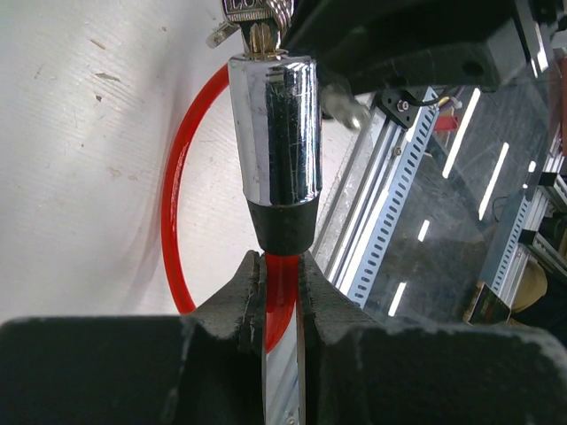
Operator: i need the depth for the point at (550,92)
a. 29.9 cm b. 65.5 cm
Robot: b.
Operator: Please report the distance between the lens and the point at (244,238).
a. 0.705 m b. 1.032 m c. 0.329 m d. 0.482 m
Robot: c.
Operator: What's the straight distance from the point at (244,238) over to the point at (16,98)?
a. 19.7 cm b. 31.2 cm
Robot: a.
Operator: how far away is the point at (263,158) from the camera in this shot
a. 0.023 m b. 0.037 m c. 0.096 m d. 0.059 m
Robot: c.
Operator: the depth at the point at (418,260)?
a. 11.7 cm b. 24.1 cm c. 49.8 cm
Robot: c.
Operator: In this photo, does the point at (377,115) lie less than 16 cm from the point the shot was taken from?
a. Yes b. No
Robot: b.
